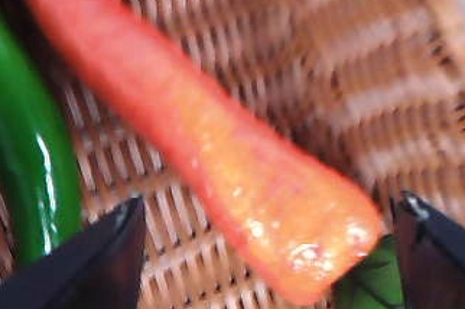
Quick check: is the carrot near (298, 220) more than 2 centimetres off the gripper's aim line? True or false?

True

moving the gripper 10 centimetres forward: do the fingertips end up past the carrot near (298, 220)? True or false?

True

